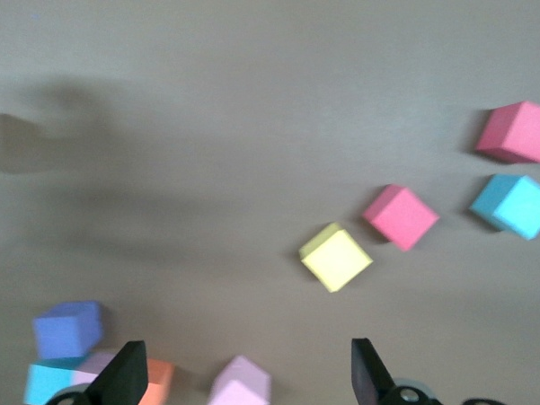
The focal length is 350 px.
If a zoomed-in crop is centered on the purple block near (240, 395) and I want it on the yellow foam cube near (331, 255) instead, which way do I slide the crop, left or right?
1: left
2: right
2
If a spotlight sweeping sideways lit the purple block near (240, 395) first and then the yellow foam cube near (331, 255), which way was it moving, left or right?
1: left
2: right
2
